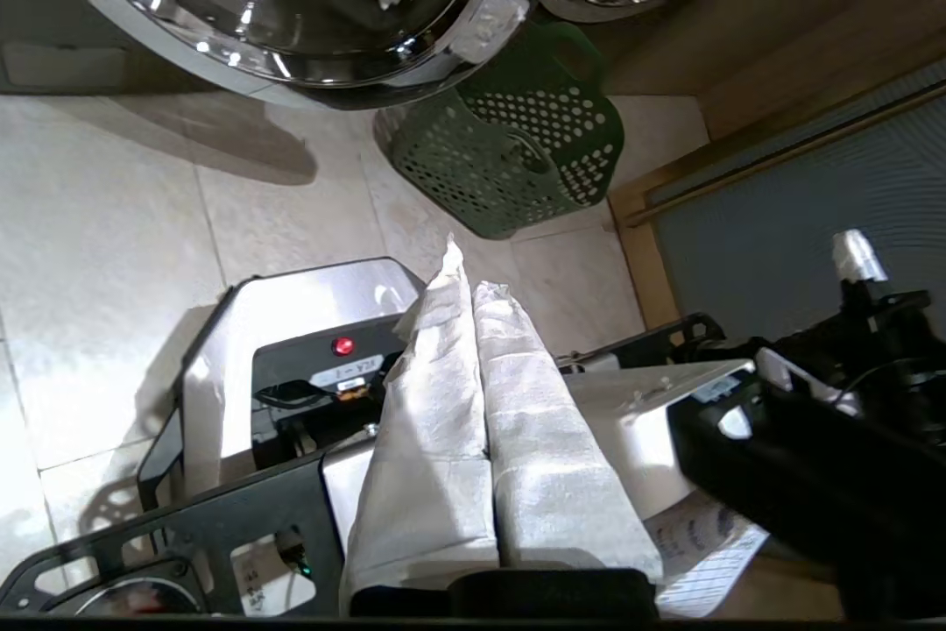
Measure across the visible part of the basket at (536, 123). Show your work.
Physical span ≈ 42.4 cm
Opposite edges: (428, 198), (603, 78)
Apparent span = √((603 - 428)² + (198 - 78)²) = 212 px
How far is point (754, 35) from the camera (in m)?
1.509
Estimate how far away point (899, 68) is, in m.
0.985
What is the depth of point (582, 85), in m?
1.151
